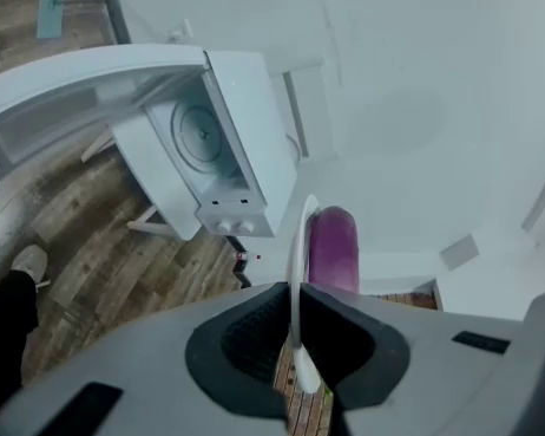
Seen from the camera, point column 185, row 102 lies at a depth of 42.8cm.
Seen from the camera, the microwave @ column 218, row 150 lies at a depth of 57.2cm.
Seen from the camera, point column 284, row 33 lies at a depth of 38.3cm.
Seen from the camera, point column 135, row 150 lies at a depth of 36.5cm.
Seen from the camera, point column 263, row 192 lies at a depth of 42.9cm.
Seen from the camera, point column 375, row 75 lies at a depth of 39.8cm.
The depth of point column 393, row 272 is 92.4cm.
